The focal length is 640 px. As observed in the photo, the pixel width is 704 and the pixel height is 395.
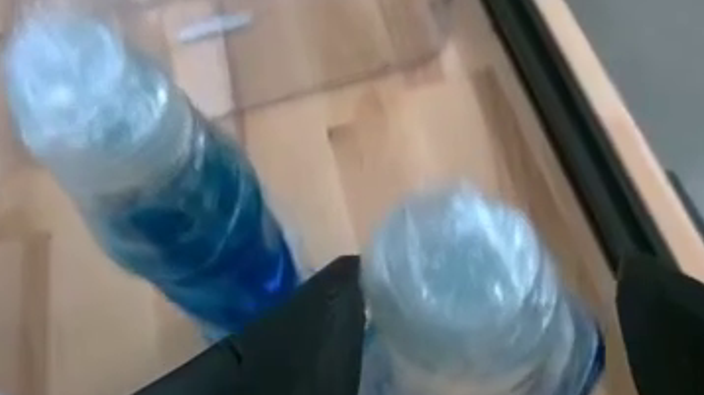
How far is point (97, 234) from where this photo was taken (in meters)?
0.155

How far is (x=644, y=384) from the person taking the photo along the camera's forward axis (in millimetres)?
92

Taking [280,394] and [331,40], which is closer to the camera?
[280,394]

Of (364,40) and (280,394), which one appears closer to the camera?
(280,394)

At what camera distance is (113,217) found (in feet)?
0.474

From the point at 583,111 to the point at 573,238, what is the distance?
5.9 cm

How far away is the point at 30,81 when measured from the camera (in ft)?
0.410

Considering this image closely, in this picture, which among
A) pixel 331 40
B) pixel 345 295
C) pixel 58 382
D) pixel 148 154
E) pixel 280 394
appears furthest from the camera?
pixel 331 40

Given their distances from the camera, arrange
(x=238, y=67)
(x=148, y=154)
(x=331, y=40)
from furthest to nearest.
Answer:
(x=238, y=67)
(x=331, y=40)
(x=148, y=154)

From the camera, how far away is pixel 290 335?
7.8cm

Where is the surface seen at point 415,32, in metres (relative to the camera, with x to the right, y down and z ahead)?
(0.031, -0.080, 0.307)

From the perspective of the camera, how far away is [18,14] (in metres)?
0.388

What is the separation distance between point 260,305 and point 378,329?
6.9cm

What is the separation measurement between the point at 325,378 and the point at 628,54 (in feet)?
4.612

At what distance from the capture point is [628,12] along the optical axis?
1365 millimetres

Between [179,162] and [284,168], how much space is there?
164 millimetres

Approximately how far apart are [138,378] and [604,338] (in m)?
0.183

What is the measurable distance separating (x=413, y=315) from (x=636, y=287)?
3.8cm

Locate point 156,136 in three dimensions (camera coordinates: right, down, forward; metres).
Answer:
(-0.038, -0.012, 0.134)

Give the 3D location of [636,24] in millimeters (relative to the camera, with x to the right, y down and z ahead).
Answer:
(634, -387, 1345)

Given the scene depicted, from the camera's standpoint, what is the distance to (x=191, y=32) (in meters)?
0.358

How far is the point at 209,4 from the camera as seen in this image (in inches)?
14.48

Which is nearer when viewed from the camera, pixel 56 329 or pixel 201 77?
pixel 56 329
